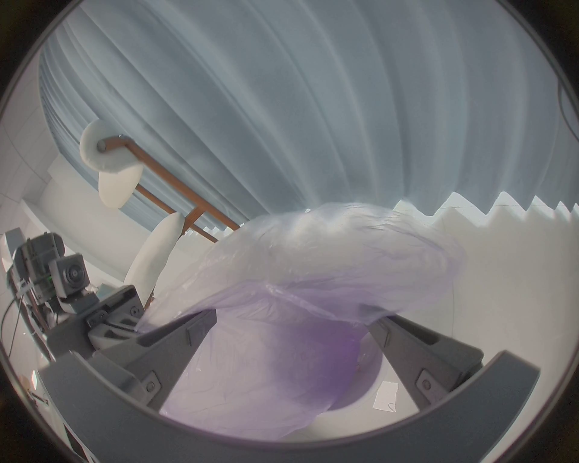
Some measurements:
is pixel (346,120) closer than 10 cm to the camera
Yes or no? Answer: no
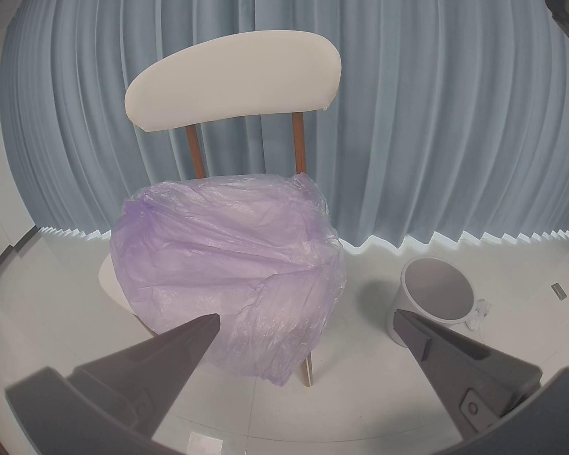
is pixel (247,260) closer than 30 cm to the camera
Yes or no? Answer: yes
